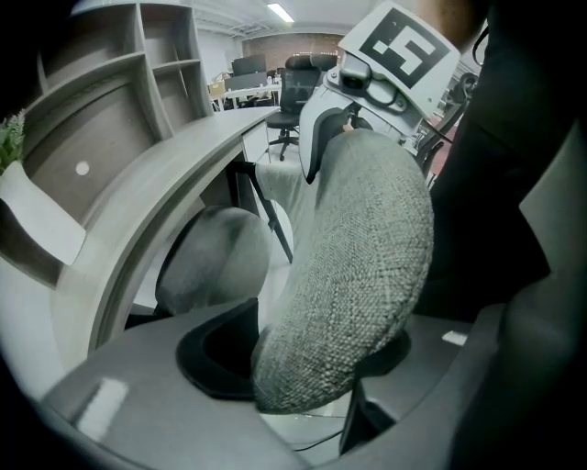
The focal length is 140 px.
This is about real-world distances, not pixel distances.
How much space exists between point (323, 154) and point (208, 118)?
2.116ft

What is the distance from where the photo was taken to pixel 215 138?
0.915 ft

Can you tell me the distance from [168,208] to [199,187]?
94 mm

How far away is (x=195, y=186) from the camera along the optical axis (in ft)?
0.88

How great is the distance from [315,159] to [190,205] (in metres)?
0.28

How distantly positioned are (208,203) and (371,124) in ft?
2.60

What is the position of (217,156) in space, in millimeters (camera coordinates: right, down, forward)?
(-196, -202, 309)

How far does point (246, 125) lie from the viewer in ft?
1.06

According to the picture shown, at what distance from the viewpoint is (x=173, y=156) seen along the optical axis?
0.24m

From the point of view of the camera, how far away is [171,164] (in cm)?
22.1

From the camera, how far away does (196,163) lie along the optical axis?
0.695ft

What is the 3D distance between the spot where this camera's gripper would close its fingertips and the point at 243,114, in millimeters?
637

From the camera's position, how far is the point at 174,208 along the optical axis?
0.737 ft

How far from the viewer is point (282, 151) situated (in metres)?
1.50

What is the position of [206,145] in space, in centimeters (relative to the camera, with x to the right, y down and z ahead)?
(-19.7, -20.3, 25.6)

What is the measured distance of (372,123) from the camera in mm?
101

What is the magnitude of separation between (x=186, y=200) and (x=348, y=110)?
322 mm

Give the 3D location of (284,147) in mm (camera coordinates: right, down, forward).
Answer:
(-97, -1058, 1530)

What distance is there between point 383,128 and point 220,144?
30.6cm
